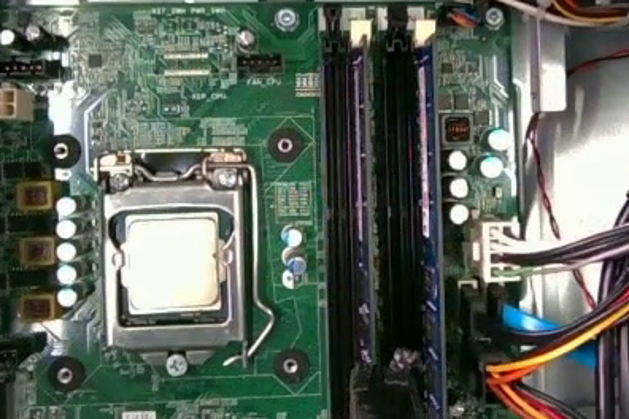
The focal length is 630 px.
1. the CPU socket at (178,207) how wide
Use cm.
5.0
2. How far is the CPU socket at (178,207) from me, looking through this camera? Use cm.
20.8
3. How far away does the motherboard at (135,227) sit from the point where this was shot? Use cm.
20.6
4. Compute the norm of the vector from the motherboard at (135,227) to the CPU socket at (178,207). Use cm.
1.5
